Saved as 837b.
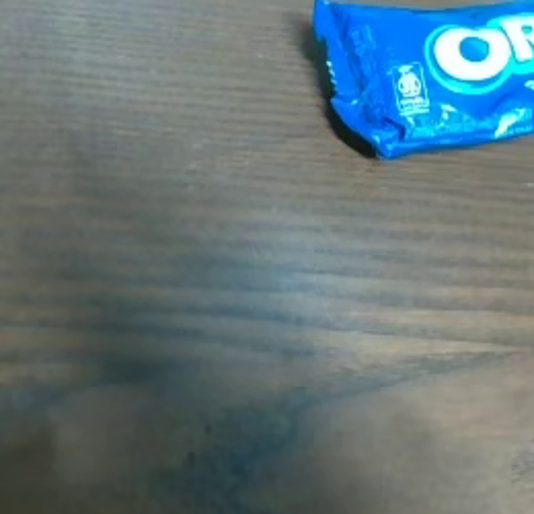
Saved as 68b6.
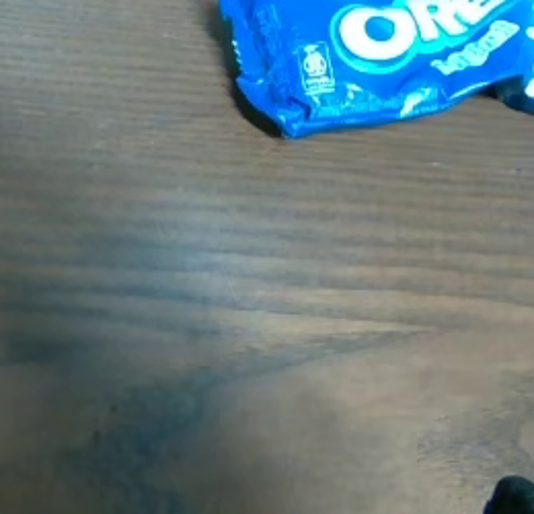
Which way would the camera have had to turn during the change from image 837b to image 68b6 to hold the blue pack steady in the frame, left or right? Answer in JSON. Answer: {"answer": "left"}
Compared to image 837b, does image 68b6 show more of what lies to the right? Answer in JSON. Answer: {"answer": "yes"}
